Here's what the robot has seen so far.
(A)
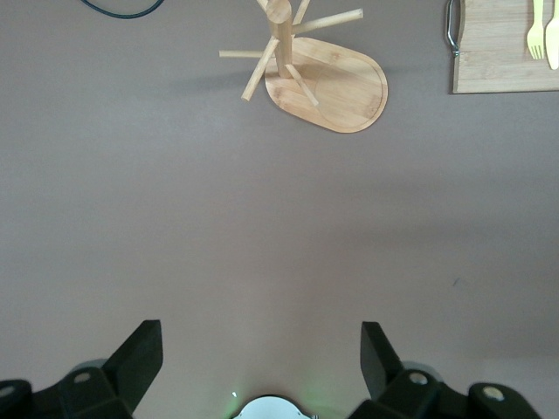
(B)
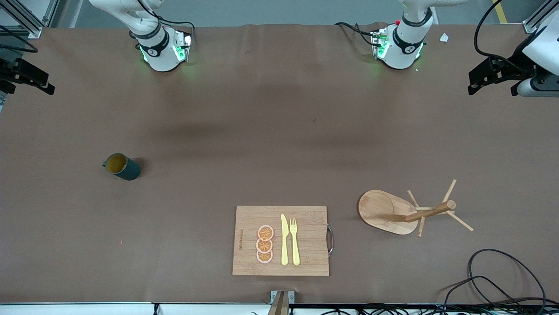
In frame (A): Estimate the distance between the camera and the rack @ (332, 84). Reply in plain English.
Approximately 59.4 cm.

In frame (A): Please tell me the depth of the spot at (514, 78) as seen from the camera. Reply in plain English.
I'd estimate 57.9 cm.

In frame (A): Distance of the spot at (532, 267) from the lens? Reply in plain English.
About 66.0 cm.

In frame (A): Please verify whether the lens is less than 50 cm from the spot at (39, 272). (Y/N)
N.

